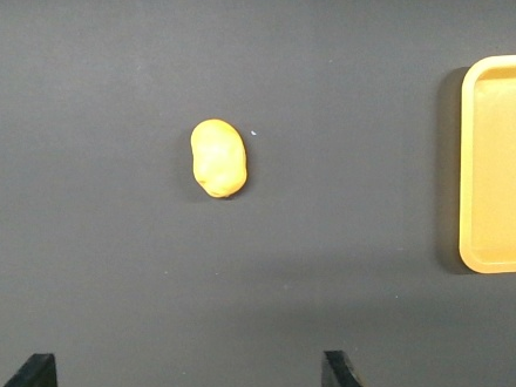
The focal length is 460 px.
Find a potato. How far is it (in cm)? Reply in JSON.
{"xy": [221, 158], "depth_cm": 53.2}
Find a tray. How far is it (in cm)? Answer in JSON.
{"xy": [480, 158], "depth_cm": 57.2}
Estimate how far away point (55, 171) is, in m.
0.59
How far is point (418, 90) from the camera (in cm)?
56.5
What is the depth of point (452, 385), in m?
0.62
